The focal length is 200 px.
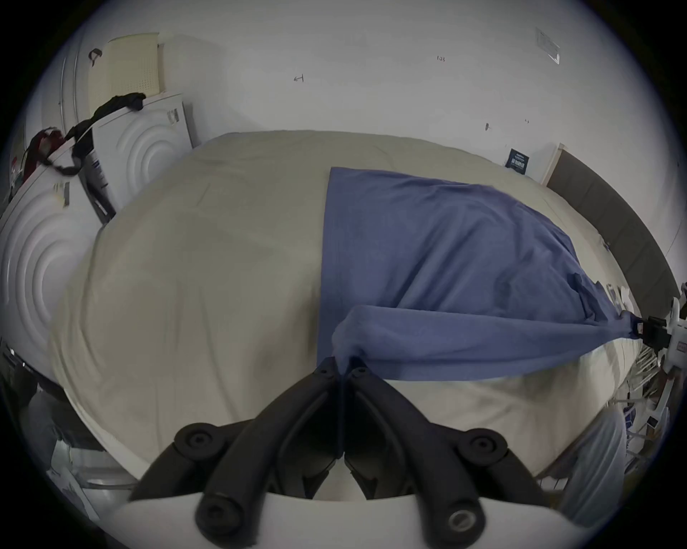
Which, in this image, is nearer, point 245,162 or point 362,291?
point 362,291

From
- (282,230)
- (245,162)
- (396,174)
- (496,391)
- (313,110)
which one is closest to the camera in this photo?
(496,391)

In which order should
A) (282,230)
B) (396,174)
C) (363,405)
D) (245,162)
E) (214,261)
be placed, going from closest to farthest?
(363,405)
(214,261)
(282,230)
(396,174)
(245,162)

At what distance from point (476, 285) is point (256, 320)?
0.239 metres

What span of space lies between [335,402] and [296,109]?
109.4 cm

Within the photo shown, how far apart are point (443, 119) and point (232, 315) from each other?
1139mm

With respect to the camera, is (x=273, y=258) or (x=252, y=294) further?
(x=273, y=258)

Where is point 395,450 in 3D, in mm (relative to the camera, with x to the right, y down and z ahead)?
(16, 54, 46)

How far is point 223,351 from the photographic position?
0.161m

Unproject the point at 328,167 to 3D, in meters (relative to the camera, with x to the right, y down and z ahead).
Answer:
(-0.037, -0.248, 0.421)

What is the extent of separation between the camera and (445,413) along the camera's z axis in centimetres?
13.7

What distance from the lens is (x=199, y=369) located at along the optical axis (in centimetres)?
14.6

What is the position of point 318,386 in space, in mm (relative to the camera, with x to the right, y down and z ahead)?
(-11, 49, 80)

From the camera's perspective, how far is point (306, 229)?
0.275 metres

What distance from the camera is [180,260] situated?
0.226 meters

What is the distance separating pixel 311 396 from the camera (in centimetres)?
7.3

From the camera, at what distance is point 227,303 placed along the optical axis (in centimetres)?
19.3

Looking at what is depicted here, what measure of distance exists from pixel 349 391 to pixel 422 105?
3.637 feet

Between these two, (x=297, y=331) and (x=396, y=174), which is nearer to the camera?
(x=297, y=331)

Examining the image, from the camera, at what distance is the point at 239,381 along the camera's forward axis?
0.146 m

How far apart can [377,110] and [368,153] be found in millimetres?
483

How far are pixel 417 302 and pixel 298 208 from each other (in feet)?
0.752

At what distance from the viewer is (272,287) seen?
21.1cm
